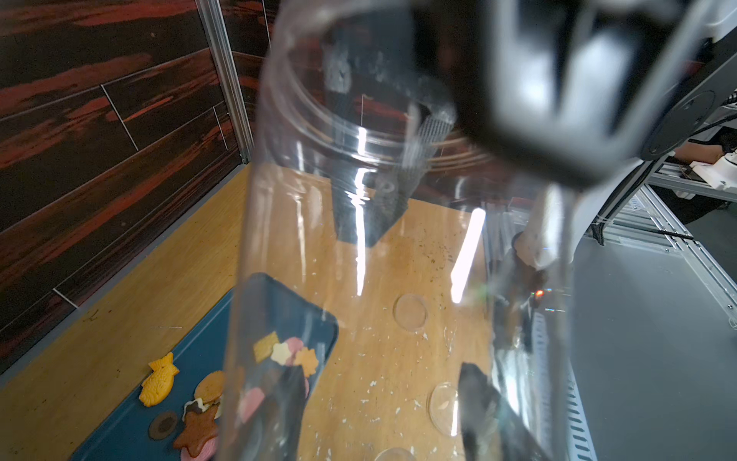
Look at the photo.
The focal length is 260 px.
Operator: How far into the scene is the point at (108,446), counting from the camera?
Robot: About 13 inches.
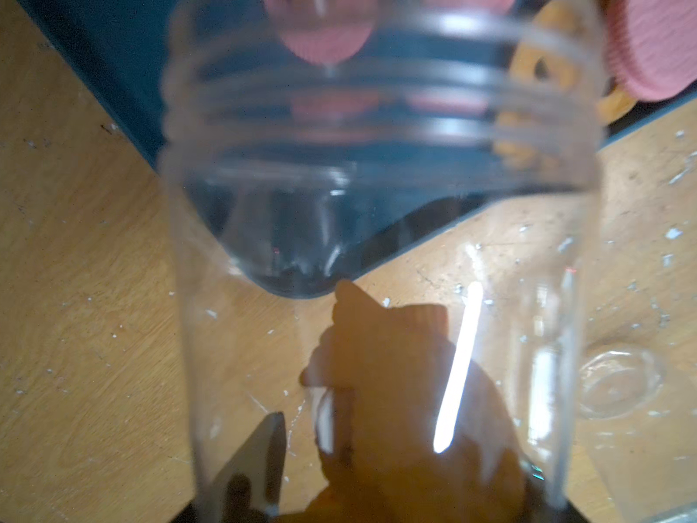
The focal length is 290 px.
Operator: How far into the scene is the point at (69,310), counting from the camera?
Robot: About 7 inches.
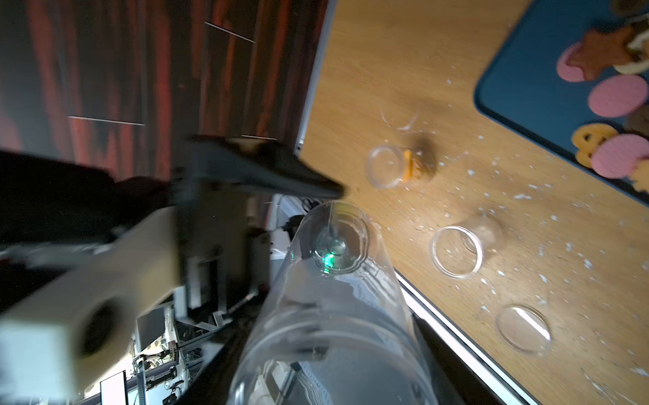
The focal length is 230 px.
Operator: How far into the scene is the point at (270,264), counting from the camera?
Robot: About 7 inches.
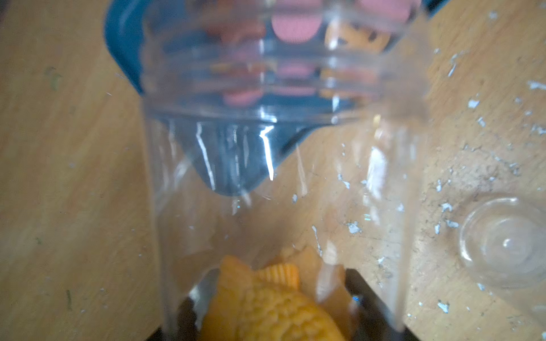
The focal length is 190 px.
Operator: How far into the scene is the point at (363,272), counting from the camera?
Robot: About 6 inches.
